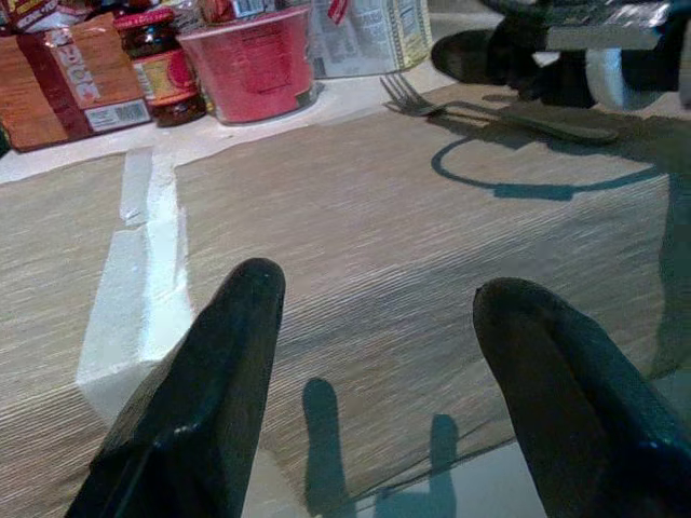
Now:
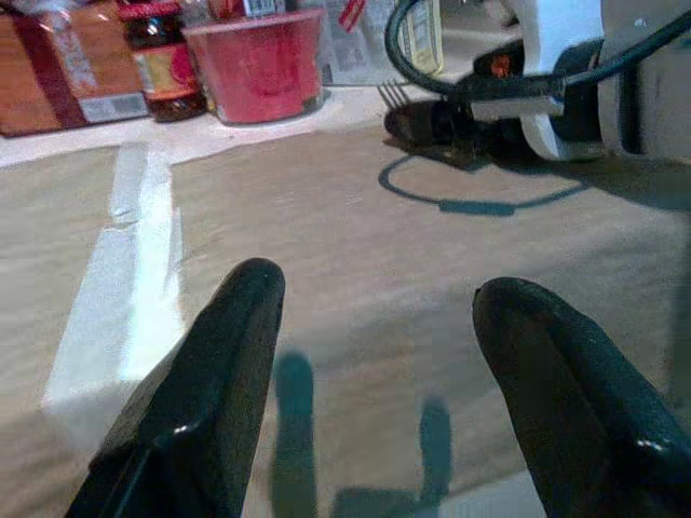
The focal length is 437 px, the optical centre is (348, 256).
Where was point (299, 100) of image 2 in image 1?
[293, 96]
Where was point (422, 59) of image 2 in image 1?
[411, 46]
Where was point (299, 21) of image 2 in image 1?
[288, 18]
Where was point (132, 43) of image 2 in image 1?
[130, 53]
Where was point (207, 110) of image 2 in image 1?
[207, 112]
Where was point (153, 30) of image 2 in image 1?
[149, 38]
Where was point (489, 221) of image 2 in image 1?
[473, 199]
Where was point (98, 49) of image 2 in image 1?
[99, 60]
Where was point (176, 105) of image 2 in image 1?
[176, 109]
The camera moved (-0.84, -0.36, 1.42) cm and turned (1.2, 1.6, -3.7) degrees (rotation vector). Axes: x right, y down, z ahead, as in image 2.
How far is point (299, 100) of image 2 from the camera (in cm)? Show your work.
In image 1: (293, 96)
Lens distortion: small
Without the rotation = (293, 96) rotated by (-1.2, -1.6, 3.7) degrees = (291, 102)
Disparity in x = 291 - 299 = -8 px, too small to triangulate
Estimated depth ≈ 40.5 cm
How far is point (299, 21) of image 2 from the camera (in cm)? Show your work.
In image 1: (288, 18)
Lens distortion: small
Without the rotation = (288, 18) rotated by (-1.2, -1.6, 3.7) degrees = (291, 25)
Disparity in x = 291 - 299 = -8 px, too small to triangulate
Estimated depth ≈ 37.0 cm
